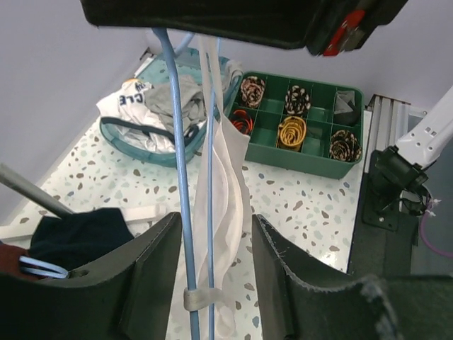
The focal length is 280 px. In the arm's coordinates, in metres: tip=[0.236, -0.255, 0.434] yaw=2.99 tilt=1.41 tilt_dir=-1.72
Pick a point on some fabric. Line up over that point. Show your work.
Fabric: at (228, 186)
Spot straight below the gripper: (234, 308)
Error right in the picture ≈ 0.002 m
Error up in the picture ≈ 0.084 m
Picture right, in the arm's axes = (cos(yaw), sin(yaw)) = (cos(2.99), sin(2.99)) = (-0.989, 0.151)
Picture up, in the arm's axes = (-sin(yaw), cos(yaw)) = (-0.151, -0.989)
Move = error right × picture right + error up × picture up = 0.002 × (-0.989, 0.151) + 0.084 × (-0.151, -0.989) = (-0.015, -0.083) m
Goal = tip + move = (0.236, -0.255) + (-0.015, -0.083) = (0.221, -0.338) m
Length of the move = √((-0.015)² + (-0.083)²) = 0.084 m
Lined up before the move (within 0.02 m)? 0.084 ≥ 0.02, so no
